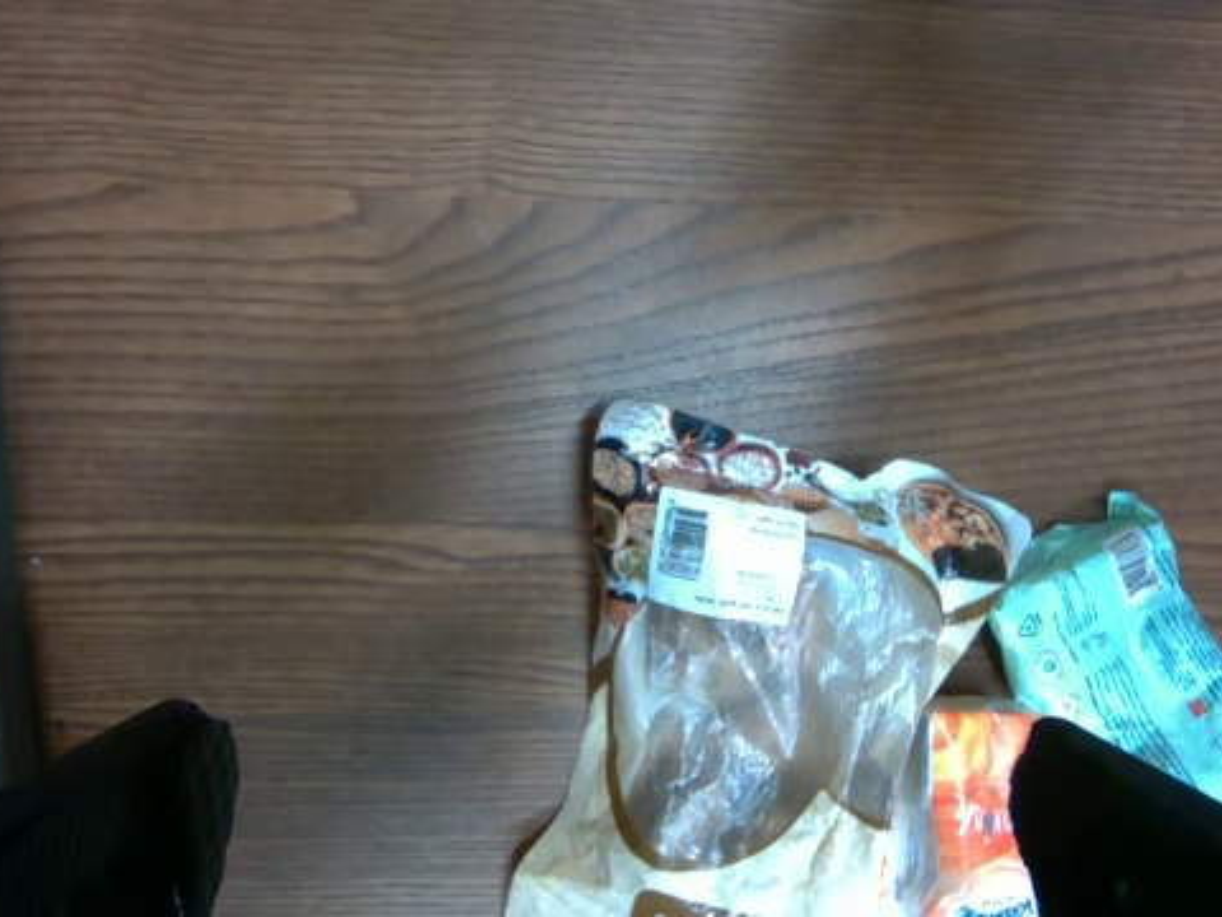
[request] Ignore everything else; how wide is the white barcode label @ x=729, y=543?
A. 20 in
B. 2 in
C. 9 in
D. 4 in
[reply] B. 2 in
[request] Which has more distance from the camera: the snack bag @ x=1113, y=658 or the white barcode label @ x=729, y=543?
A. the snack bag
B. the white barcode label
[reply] A. the snack bag
